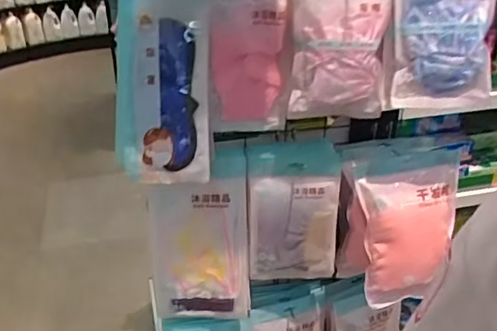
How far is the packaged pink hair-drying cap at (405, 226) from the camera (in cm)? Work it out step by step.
Endpoints: (404, 170), (403, 299)
Real span ~ 19.4 cm
Apparent span = sqrt((404 - 403)**2 + (299 - 170)**2) = 129 px
Focal length ~ 530 px
Distance = focal length * real span / apparent span = 530 * 19.4 / 129 = 79.7 cm
